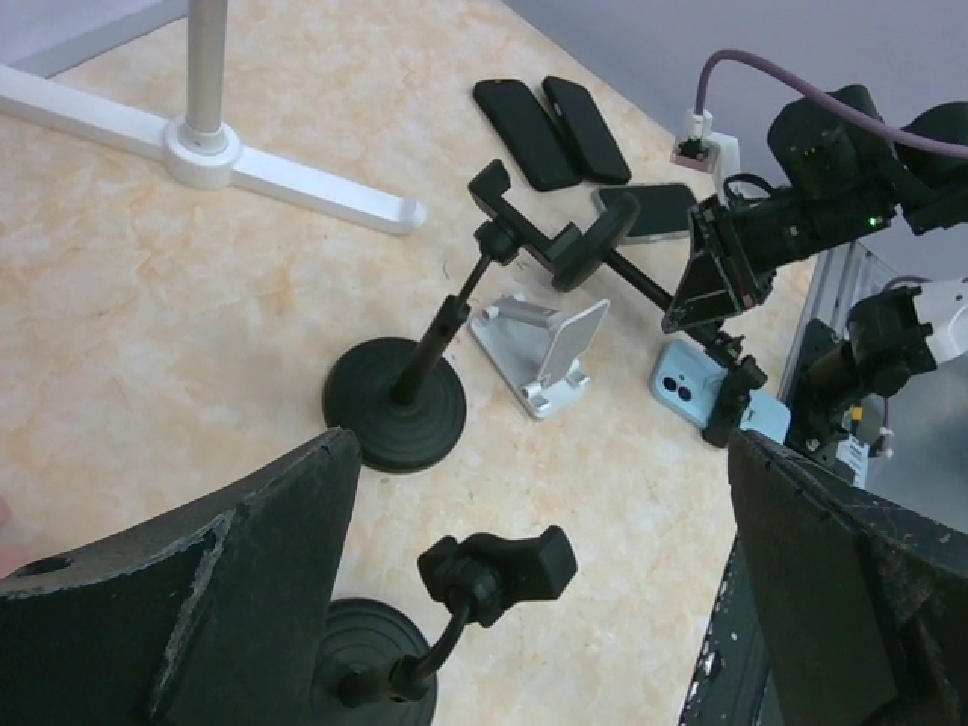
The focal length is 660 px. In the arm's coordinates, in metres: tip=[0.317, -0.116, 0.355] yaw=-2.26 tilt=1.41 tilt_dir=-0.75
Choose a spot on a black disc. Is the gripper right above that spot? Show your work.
Black disc: at (407, 434)
Spot straight below the gripper: (360, 638)
Offset right in the picture ≈ 0.016 m
Offset up in the picture ≈ 0.144 m
Picture right, in the arm's axes = (cos(yaw), sin(yaw)) = (cos(-2.26), sin(-2.26)) = (-0.636, -0.772)
Picture up, in the arm's axes = (-sin(yaw), cos(yaw)) = (0.772, -0.636)
Move = offset right · picture right + offset up · picture up = 0.016 · (-0.636, -0.772) + 0.144 · (0.772, -0.636) = (0.101, -0.104) m
Target = tip + move = (0.317, -0.116) + (0.101, -0.104) = (0.418, -0.220) m
Length of the move = √(0.101² + (-0.104)²) = 0.145 m
Lined up (within 0.02 m)? 0.145 ≥ 0.02, so no
